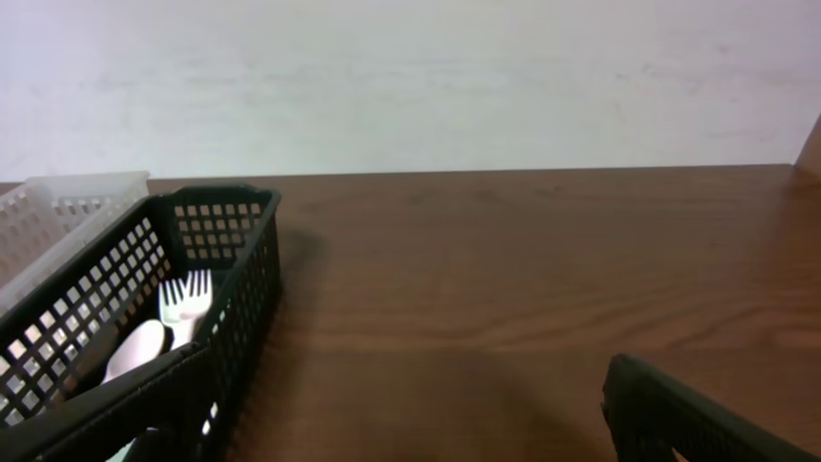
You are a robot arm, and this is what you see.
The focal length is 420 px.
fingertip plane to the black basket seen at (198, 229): 29.3 centimetres.
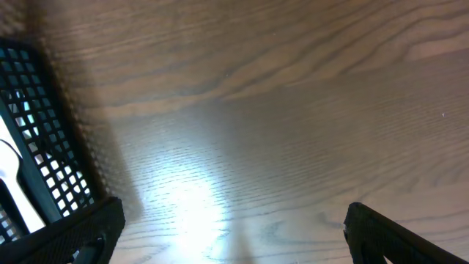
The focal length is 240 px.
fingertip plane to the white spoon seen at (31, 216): 15.2 centimetres.
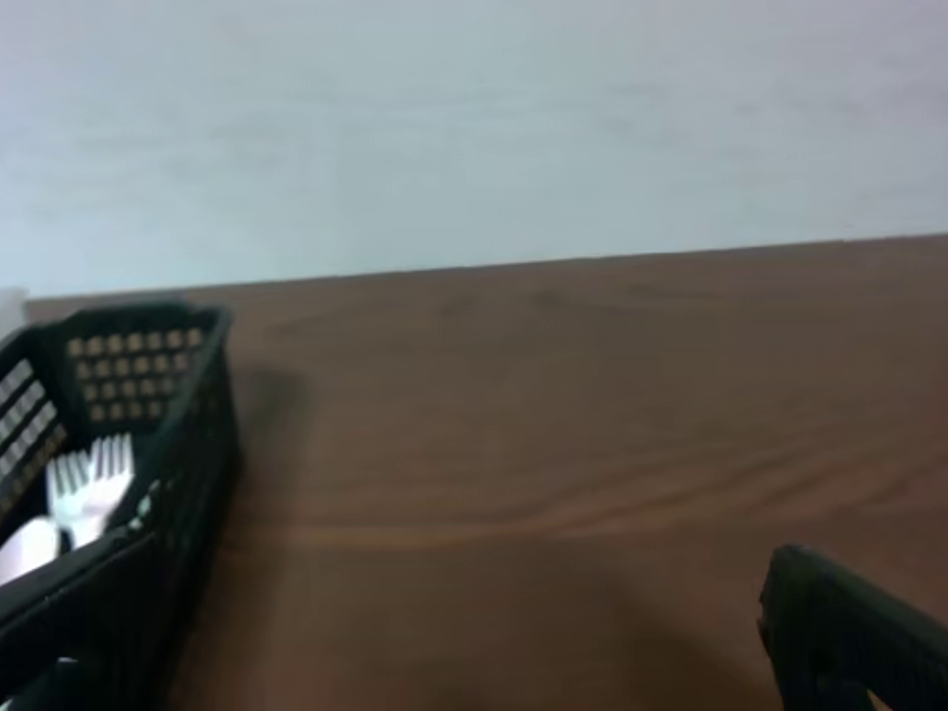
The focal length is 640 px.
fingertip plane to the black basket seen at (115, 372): 27.9 centimetres.
